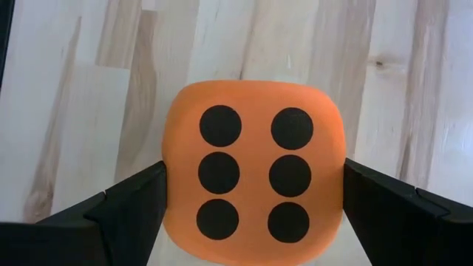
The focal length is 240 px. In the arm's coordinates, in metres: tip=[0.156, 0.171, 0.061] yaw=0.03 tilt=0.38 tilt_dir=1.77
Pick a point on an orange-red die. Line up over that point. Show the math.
Orange-red die: pixel (254, 177)
Spot straight below the gripper: (258, 172)
Error right in the image ≈ -0.002 m
Error up in the image ≈ -0.001 m
Image right, in the arm's axes = (cos(yaw), sin(yaw)) = (cos(0.03), sin(0.03)) = (1.000, 0.030)
Image up, in the arm's axes = (-sin(yaw), cos(yaw)) = (-0.030, 1.000)
Move = error right × image right + error up × image up = -0.002 × (1.000, 0.030) + (-0.001) × (-0.030, 1.000) = (-0.002, -0.001) m
Target = tip + move = (0.156, 0.171) + (-0.002, -0.001) = (0.154, 0.170) m
Distance to move = √((-0.002)² + (-0.001)²) = 0.002 m
Lined up to begin with (within 0.02 m)? 0.002 < 0.02, so yes
